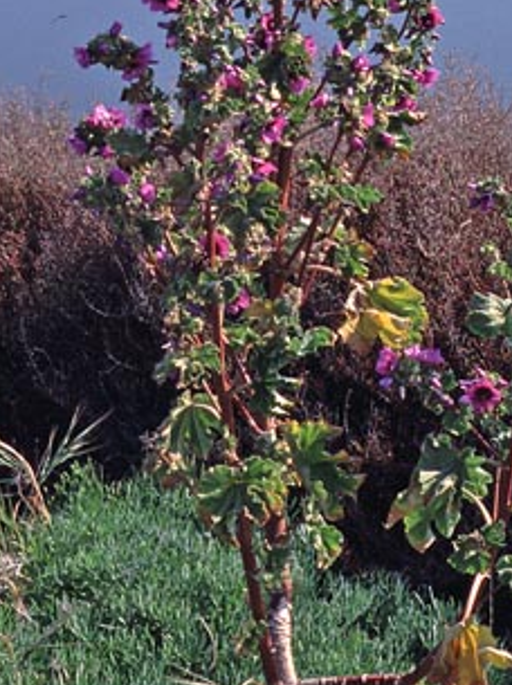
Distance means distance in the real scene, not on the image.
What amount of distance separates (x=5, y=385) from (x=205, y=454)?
2392mm

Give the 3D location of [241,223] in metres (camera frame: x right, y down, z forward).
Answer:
(-0.02, -0.16, 2.44)

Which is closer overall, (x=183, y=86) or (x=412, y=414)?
(x=183, y=86)

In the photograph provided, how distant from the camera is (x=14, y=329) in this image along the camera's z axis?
4.74 metres

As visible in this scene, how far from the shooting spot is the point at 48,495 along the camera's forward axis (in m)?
4.36

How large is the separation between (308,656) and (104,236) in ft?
5.61

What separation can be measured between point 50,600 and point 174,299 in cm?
124

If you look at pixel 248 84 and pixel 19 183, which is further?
pixel 19 183

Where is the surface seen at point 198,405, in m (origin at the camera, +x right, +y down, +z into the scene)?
(-0.08, 0.08, 2.43)

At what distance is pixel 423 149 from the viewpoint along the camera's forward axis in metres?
4.73

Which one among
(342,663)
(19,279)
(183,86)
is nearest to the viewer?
(183,86)

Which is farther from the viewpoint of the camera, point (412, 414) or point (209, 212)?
point (412, 414)

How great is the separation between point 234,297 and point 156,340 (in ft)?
7.14

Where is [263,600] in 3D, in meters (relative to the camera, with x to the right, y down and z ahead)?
(0.01, 0.40, 2.85)

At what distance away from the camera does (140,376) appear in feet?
15.1

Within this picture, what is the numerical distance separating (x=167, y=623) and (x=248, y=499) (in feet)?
3.40

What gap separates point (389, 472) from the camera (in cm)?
409

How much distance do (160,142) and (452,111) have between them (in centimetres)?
263

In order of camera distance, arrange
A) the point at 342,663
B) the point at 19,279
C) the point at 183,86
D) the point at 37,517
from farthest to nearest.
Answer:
the point at 19,279 → the point at 37,517 → the point at 342,663 → the point at 183,86

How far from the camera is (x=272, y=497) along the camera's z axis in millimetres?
2427

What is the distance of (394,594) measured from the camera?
3.63 meters

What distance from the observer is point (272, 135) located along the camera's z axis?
2606 millimetres

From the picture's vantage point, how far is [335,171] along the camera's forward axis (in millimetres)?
2713
